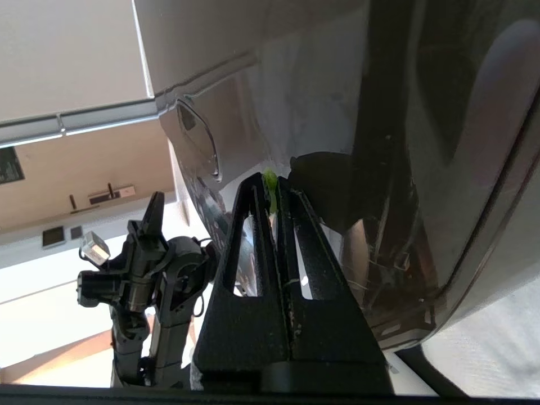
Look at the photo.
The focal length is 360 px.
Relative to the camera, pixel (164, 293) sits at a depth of 608 mm.
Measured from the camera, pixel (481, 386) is 334 mm away.
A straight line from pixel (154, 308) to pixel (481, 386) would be 496 mm long.
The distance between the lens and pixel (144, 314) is 633 mm.
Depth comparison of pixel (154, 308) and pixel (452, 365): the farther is pixel (154, 308).
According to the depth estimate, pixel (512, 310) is 293 mm from the camera.
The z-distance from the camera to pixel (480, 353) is 329 mm.
